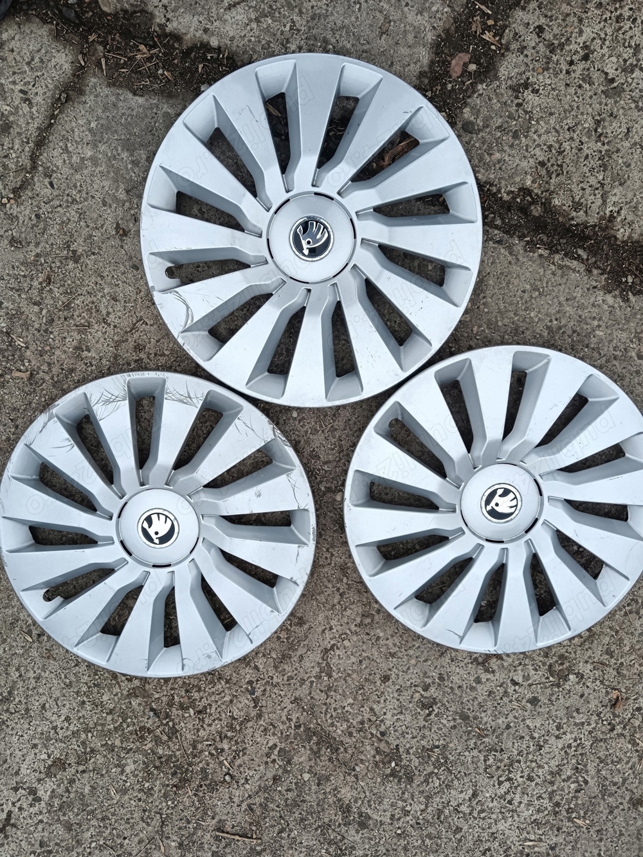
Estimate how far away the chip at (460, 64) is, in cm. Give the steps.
Opposite edges: (468, 53), (452, 78)
Real span ≈ 3.7 cm
Span in pixels = √((468 - 452)² + (78 - 53)²) = 30 px
Focal length ≈ 670 px
Distance = focal length × real span / span in pixels = 670 × 3.7 / 30 = 82.6 cm
